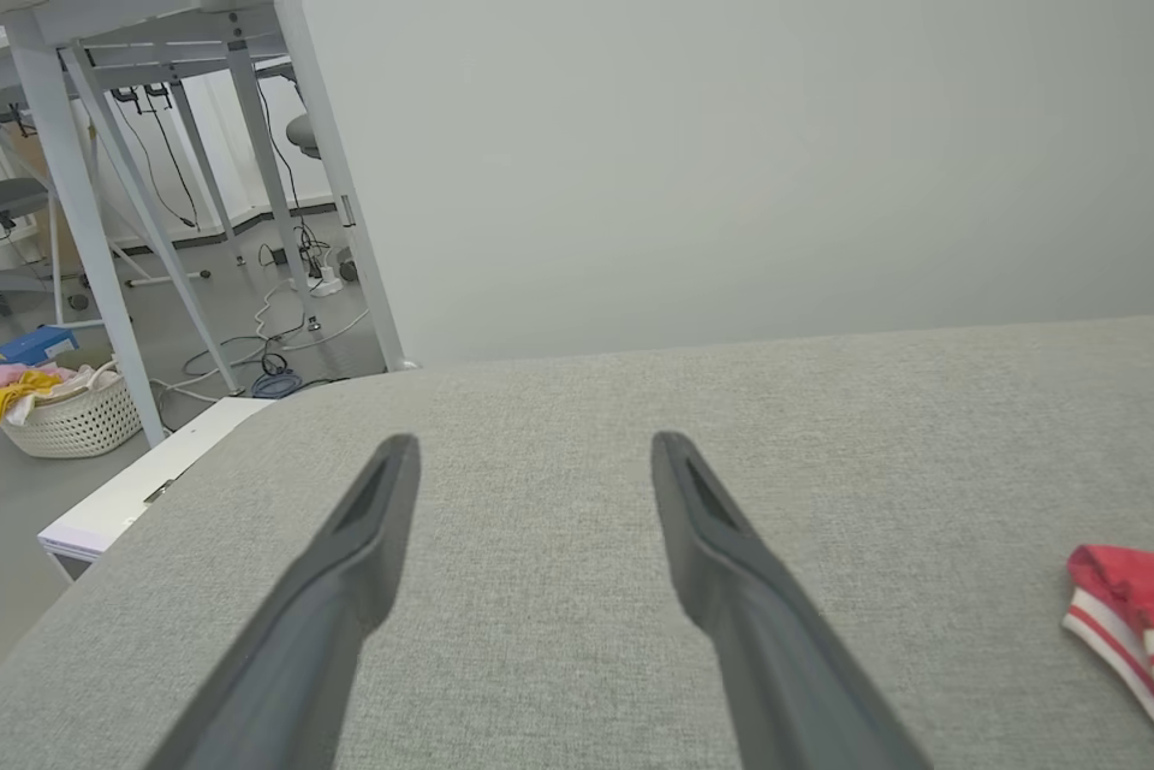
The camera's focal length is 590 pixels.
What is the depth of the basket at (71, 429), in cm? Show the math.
Real size ≈ 12.2 cm
Opposite edges: (63, 400), (79, 457)
Apparent size = sqrt((79 - 63)^2 + (457 - 400)^2) = 59 px
Distance = focal length * real size / apparent size = 590 * 12.2 / 59 = 122.0 cm
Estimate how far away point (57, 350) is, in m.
1.36
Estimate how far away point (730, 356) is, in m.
0.40
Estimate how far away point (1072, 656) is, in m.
0.18
